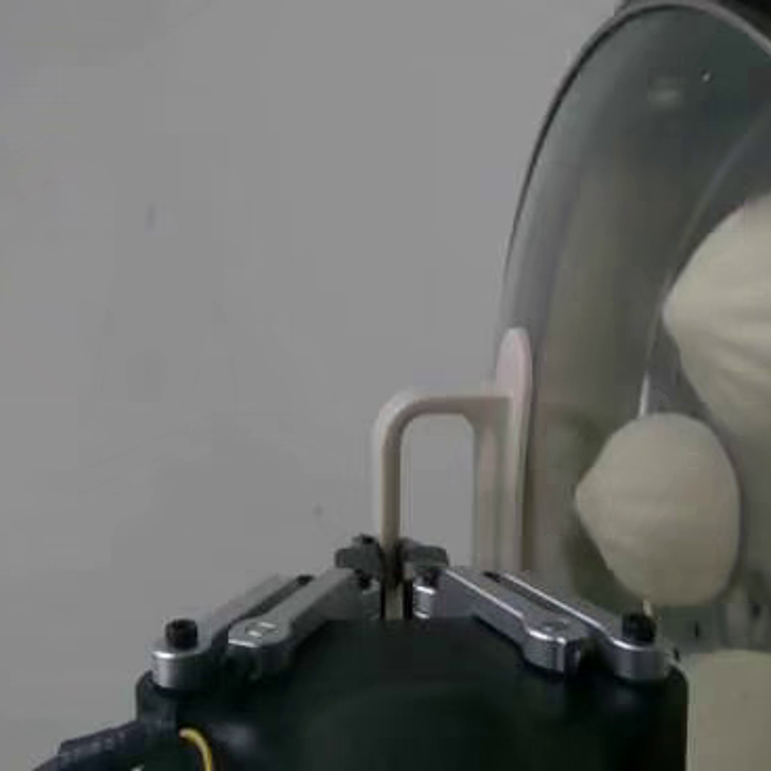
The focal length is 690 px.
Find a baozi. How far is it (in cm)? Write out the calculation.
Location: (654, 497)
Endpoints: (657, 415), (657, 602)
Size in the image = 602 - 415 = 187 px
Real size ~ 7.4 cm
Distance = focal length * real size / size in the image = 690 * 7.4 / 187 = 27.3 cm
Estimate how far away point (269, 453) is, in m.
0.537
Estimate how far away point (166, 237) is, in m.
0.533
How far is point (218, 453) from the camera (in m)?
0.536
